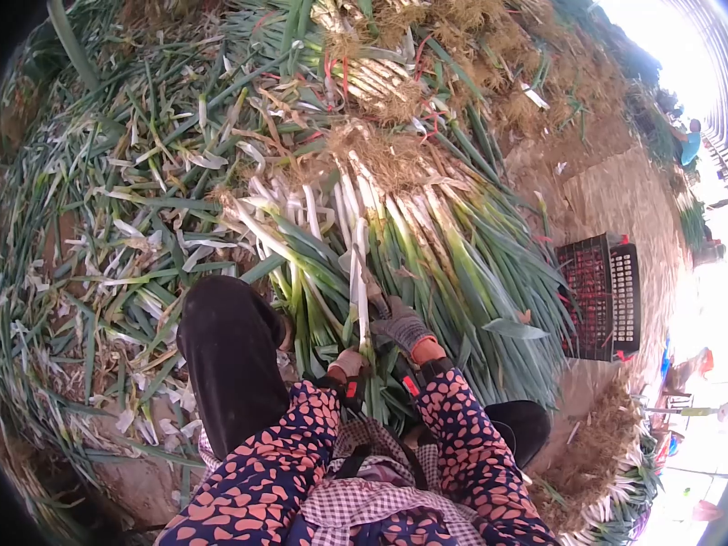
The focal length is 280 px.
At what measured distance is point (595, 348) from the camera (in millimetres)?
772

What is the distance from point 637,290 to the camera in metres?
0.805

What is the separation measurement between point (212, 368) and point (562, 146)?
1.799 metres

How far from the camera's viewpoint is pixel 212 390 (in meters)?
0.282

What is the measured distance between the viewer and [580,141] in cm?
128.3

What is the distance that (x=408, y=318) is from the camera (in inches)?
19.45

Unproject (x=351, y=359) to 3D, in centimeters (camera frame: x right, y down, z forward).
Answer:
(-2.6, 17.2, 54.0)

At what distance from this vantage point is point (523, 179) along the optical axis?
1036 mm

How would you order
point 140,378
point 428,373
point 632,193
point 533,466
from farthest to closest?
1. point 632,193
2. point 533,466
3. point 140,378
4. point 428,373

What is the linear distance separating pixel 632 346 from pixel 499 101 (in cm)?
125.0

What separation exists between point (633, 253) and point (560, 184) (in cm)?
51.6

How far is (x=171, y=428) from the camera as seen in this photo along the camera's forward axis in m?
0.601

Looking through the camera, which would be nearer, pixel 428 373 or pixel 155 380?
pixel 428 373

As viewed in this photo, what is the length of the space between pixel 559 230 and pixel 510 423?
3.320ft

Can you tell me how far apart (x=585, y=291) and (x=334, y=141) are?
1257mm

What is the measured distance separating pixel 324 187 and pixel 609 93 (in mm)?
3139

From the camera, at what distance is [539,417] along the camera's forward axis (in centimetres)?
41.5

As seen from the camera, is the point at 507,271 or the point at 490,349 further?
the point at 507,271

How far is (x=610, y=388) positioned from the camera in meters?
1.086

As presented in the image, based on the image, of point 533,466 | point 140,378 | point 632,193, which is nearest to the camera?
point 140,378

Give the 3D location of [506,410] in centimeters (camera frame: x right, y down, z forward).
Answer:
(27.7, 27.2, 45.0)

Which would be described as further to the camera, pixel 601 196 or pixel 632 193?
pixel 632 193

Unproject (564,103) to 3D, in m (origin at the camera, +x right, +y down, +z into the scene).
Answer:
(1.028, -0.891, 0.969)
